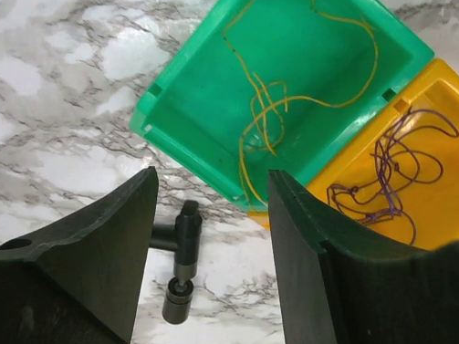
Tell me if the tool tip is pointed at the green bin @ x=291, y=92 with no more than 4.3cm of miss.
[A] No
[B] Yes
[A] No

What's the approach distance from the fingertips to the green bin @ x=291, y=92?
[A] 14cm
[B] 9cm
[A] 14cm

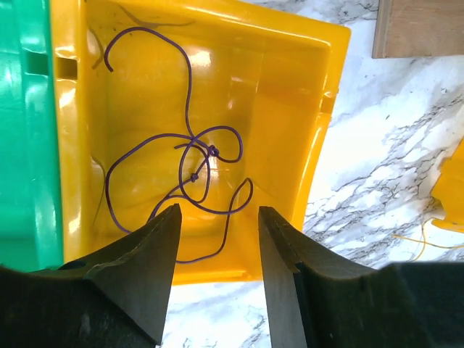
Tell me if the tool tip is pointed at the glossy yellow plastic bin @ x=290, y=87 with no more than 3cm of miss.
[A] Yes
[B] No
[B] No

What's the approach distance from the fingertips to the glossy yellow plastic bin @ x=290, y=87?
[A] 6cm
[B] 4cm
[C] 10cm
[A] 6cm

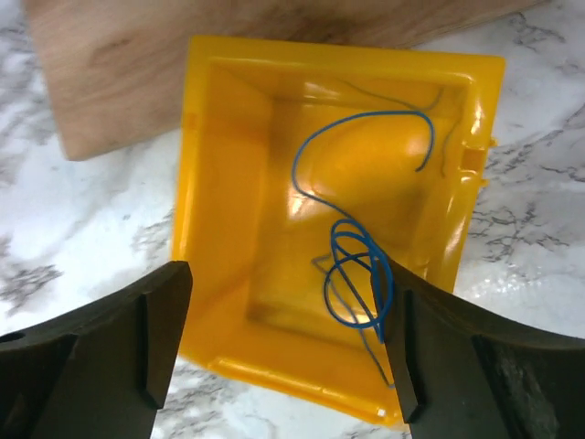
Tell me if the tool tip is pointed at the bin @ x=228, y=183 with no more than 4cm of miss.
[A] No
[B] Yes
[B] Yes

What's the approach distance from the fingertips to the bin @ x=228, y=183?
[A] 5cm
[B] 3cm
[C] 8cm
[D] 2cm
[A] 5cm

